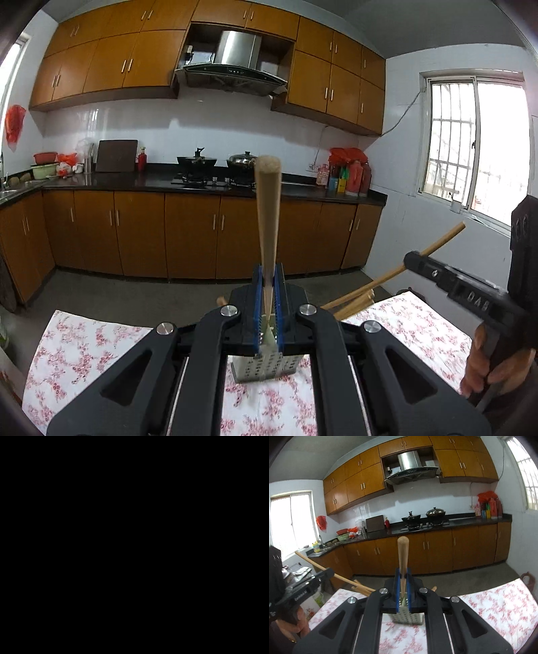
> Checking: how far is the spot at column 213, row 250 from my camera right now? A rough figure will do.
roughly 1.5m
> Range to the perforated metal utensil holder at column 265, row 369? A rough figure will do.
roughly 0.3m
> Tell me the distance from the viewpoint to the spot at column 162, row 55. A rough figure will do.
roughly 1.0m
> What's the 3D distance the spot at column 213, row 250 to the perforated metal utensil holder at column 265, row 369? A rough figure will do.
roughly 1.2m
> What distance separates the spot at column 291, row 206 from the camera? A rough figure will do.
roughly 1.6m
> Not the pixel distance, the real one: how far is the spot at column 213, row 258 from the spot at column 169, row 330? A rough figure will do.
roughly 1.5m
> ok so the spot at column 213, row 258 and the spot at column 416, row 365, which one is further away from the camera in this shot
the spot at column 213, row 258
